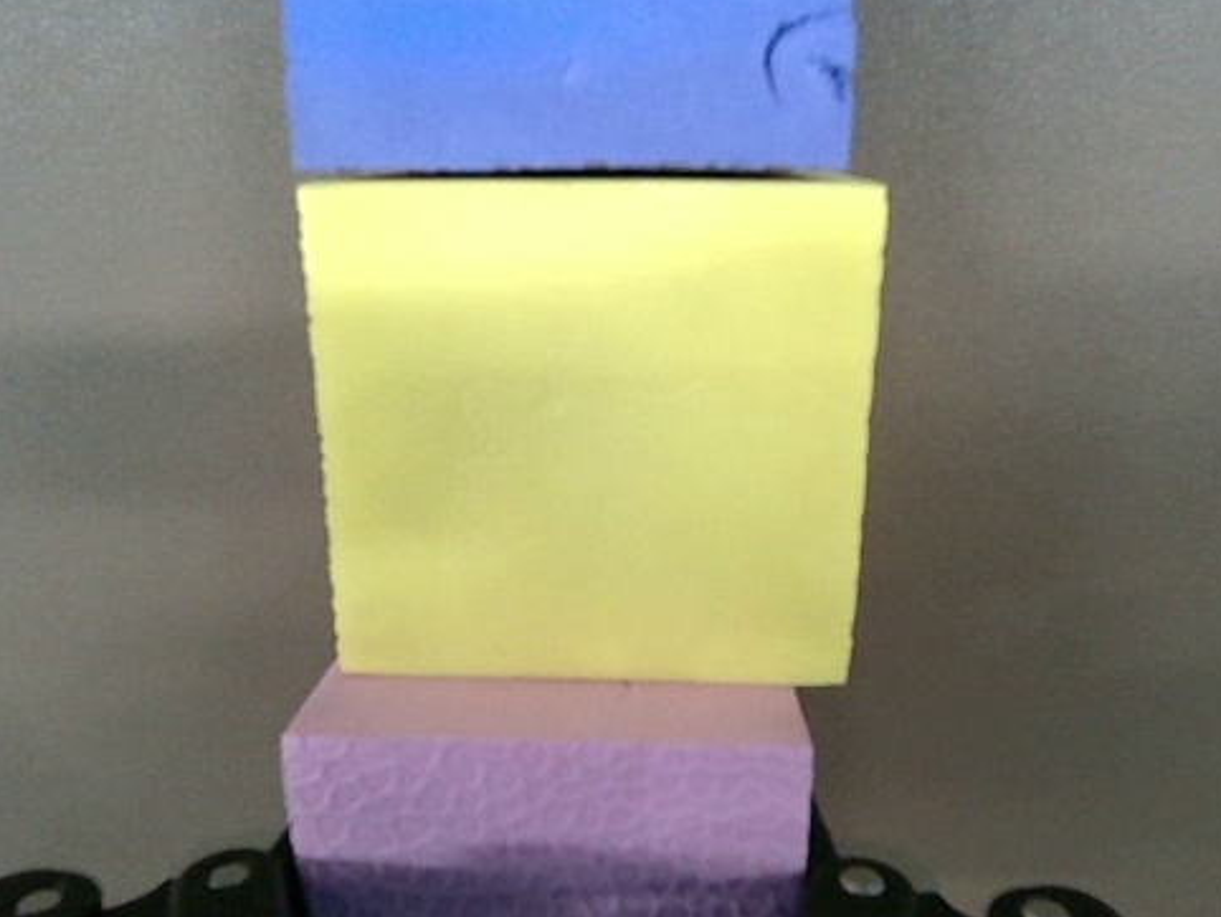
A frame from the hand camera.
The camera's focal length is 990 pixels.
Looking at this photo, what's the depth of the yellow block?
The depth is 4.2in.
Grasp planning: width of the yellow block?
I'd put it at 2.3in.
